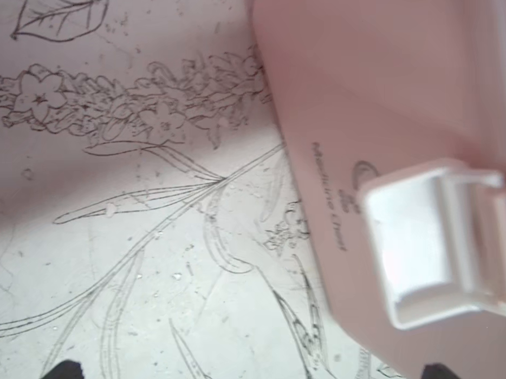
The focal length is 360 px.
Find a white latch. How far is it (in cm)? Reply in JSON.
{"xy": [461, 259], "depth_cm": 10.5}
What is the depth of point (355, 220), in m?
0.168
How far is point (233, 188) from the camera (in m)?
0.196
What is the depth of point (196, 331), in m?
0.193
